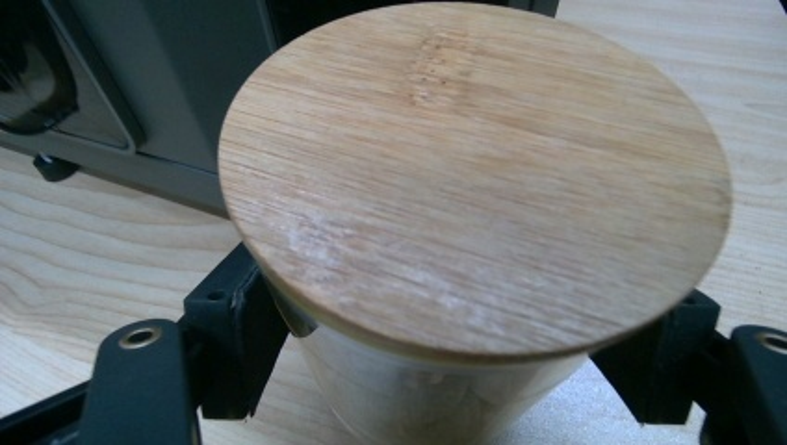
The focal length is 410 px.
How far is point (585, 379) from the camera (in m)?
0.14
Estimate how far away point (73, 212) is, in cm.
19.3
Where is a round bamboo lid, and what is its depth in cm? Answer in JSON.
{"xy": [474, 167], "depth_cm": 6.0}
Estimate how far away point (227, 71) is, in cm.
12.1
